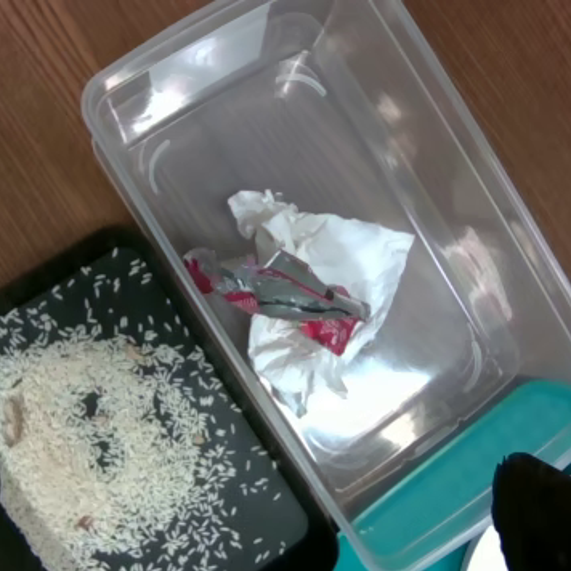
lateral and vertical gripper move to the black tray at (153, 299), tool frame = Left: 6.7 cm and down: 9.5 cm
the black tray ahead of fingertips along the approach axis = 25.6 cm
